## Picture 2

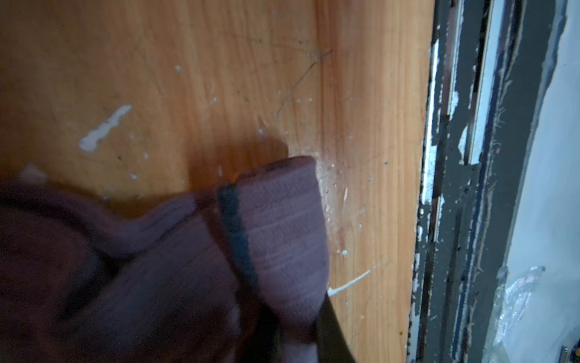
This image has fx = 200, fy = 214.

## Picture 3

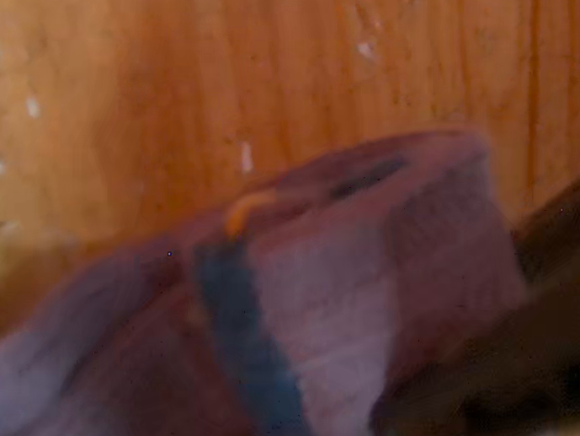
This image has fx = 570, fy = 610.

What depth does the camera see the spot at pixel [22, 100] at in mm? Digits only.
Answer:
78
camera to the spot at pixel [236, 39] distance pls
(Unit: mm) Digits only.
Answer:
79
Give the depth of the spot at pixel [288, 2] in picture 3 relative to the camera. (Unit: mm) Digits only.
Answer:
78
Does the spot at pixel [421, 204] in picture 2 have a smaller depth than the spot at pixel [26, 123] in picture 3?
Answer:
no
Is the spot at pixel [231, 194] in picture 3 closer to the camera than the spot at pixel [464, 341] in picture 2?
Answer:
yes
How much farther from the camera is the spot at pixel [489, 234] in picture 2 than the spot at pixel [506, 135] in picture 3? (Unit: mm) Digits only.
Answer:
86
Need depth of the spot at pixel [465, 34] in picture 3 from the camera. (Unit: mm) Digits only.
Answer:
82
